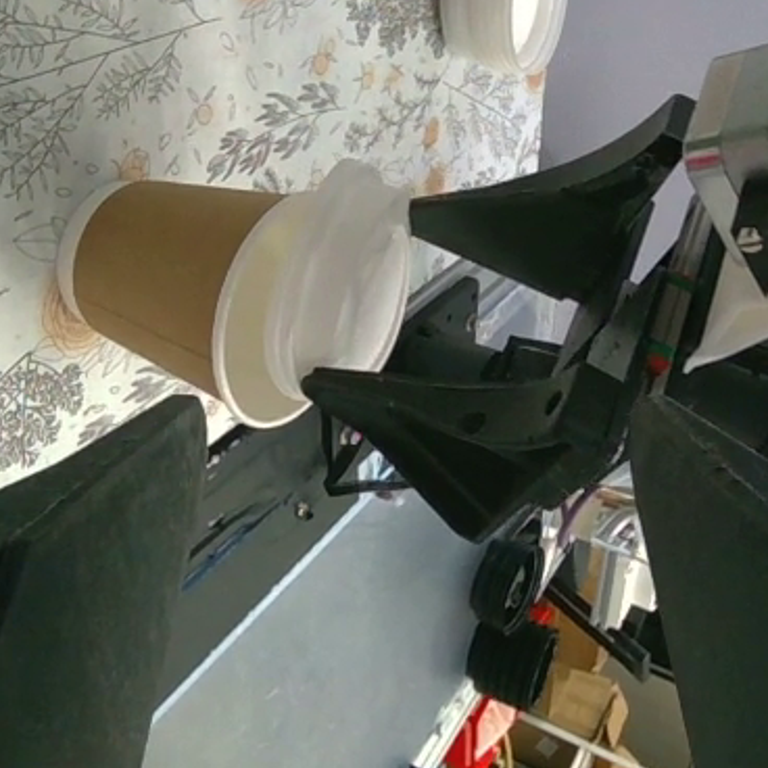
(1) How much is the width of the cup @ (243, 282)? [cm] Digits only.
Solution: 8.3
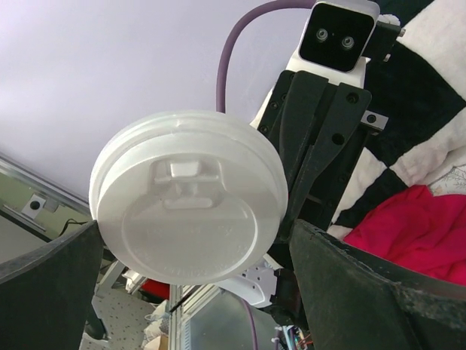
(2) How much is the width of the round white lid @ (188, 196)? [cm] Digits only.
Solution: 8.1
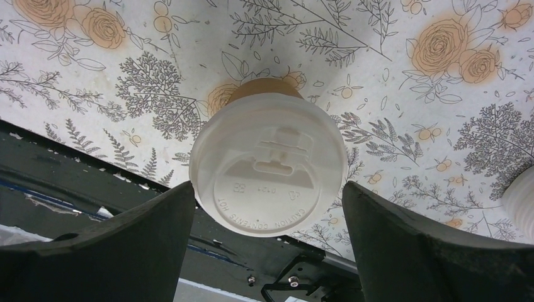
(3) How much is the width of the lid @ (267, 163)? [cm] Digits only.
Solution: 8.3
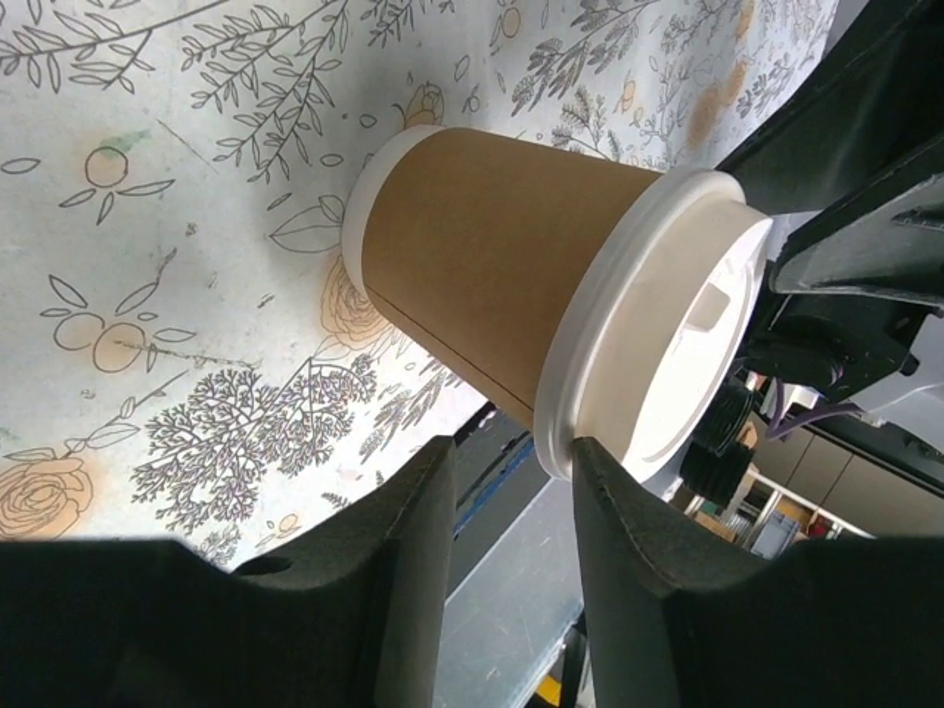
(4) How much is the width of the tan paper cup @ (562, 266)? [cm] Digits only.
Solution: 7.0
